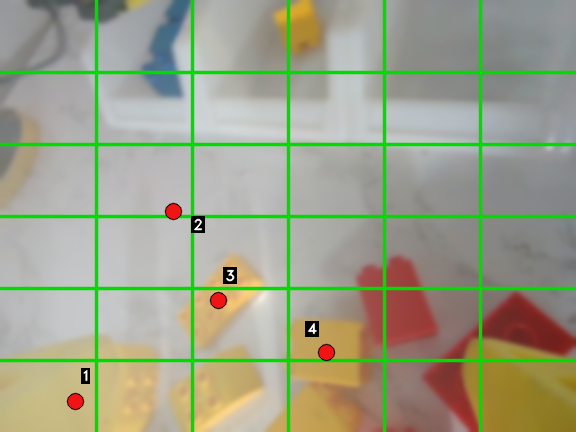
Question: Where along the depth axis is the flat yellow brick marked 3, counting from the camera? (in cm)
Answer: 25.0cm.

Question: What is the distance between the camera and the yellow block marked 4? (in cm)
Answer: 18.9cm.

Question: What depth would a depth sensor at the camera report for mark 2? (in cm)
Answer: 30.9cm.

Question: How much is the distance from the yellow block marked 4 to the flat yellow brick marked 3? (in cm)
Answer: 9.4cm.

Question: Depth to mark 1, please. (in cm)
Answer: 7.8cm.

